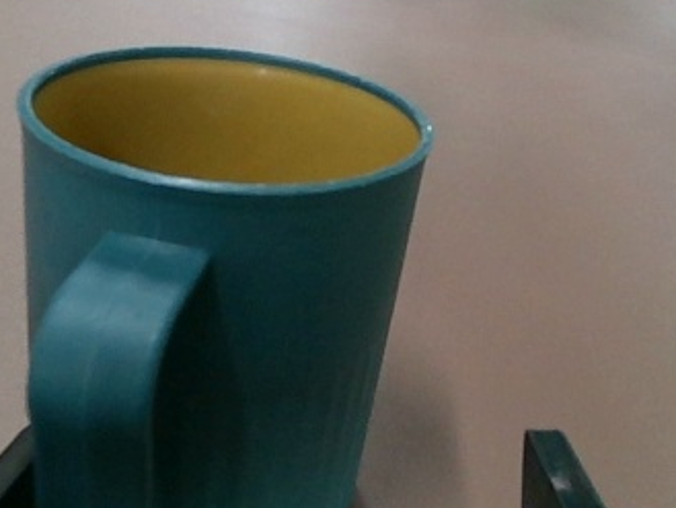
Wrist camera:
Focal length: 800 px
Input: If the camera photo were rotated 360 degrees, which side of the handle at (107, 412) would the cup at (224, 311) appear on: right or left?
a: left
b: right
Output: b
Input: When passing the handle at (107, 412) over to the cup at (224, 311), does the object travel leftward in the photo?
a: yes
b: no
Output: b
